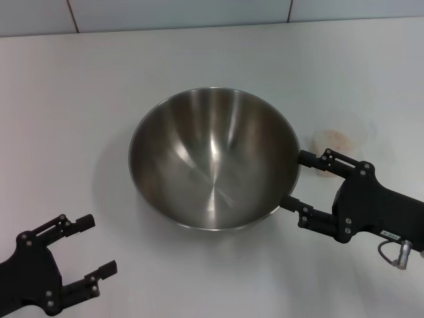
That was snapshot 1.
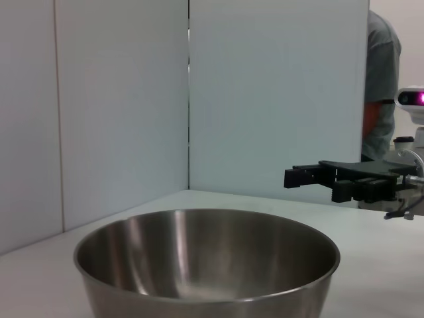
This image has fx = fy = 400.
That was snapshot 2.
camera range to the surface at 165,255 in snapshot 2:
42.9 cm
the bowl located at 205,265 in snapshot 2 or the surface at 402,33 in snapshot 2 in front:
the bowl located at 205,265 in snapshot 2
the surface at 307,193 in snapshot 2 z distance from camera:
89.2 cm
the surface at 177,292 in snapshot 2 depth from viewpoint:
42.1 cm
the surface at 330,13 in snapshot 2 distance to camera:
84.1 cm
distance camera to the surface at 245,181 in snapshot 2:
95.4 cm
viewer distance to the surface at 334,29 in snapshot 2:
84.1 cm
